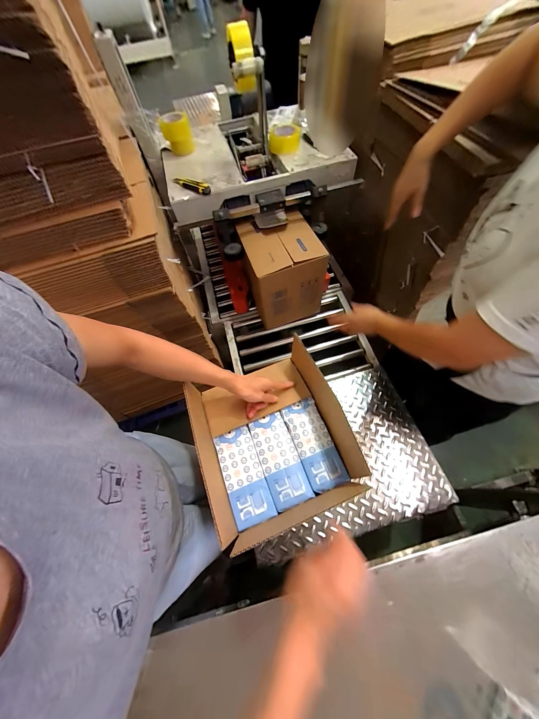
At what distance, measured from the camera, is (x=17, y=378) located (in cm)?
19.2

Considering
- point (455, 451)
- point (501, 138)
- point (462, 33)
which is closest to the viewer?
point (501, 138)

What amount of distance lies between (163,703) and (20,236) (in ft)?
3.280

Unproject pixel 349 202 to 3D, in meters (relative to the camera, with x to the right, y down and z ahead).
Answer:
(0.443, -0.868, 1.329)

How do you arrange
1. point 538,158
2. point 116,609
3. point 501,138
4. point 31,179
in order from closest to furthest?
point 116,609 < point 538,158 < point 31,179 < point 501,138

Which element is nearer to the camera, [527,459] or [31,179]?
[31,179]

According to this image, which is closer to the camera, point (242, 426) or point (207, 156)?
point (242, 426)

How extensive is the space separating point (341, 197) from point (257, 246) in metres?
0.718

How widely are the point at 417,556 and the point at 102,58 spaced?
5.972 ft

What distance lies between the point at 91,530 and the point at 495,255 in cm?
68.3

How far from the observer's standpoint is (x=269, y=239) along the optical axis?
96.7 cm

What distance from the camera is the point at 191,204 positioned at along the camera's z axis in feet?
3.001

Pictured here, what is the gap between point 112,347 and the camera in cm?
39.0

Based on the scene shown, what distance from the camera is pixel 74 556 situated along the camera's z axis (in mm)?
191

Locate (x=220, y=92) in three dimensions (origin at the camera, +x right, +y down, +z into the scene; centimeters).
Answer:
(-26.1, -142.8, 128.7)

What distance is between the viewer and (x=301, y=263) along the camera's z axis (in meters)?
0.879

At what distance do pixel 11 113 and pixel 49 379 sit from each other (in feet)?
1.876

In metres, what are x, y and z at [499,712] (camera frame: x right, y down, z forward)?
(0.384, 0.589, 0.402)

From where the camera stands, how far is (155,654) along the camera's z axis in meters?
0.476

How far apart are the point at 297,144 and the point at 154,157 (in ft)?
2.122

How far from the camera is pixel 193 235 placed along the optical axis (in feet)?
5.443

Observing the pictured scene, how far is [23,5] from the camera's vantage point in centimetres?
36.7

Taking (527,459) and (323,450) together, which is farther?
(527,459)
